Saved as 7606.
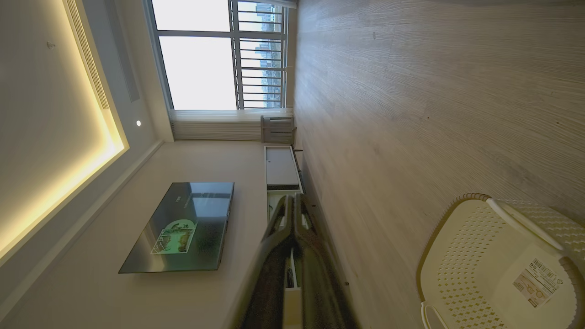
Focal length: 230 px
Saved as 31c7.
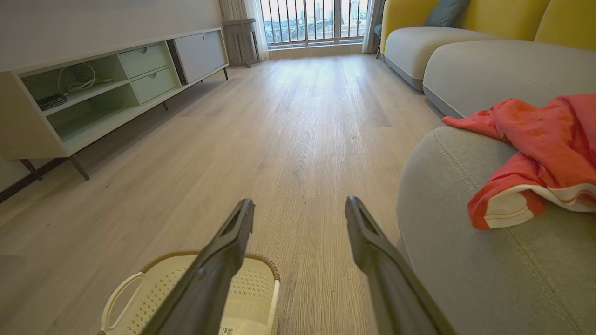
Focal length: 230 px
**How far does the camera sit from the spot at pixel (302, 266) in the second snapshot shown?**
0.63 meters

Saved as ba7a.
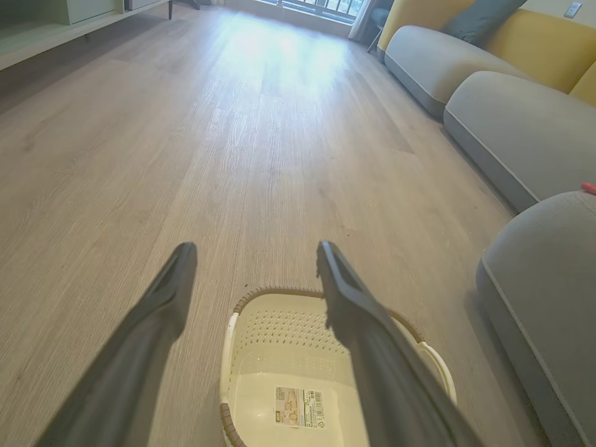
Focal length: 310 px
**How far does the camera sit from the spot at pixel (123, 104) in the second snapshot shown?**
1.42 meters

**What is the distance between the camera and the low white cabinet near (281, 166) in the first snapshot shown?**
2.52 meters

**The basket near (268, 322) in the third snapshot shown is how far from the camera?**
0.50 meters

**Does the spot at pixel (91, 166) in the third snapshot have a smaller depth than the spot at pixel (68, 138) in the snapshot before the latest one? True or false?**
true

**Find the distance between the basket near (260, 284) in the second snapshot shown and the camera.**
0.49 meters

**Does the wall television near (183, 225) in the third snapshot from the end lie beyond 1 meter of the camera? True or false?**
true

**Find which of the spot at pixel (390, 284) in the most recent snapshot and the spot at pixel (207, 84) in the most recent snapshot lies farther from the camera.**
the spot at pixel (207, 84) in the most recent snapshot

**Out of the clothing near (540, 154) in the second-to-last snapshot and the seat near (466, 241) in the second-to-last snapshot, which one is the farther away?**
the seat

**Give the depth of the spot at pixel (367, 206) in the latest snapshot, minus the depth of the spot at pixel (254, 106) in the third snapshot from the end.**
-3.39 meters

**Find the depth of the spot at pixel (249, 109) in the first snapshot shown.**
4.33 meters

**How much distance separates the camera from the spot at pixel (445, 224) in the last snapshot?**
1.07 meters

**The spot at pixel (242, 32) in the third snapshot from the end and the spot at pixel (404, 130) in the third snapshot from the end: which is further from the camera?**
the spot at pixel (242, 32) in the third snapshot from the end

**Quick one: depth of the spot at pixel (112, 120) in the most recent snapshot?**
0.98 meters

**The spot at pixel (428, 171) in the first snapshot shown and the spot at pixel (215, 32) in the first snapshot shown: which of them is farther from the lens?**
the spot at pixel (215, 32) in the first snapshot shown

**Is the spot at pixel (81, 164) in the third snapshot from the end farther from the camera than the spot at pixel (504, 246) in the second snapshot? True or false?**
true

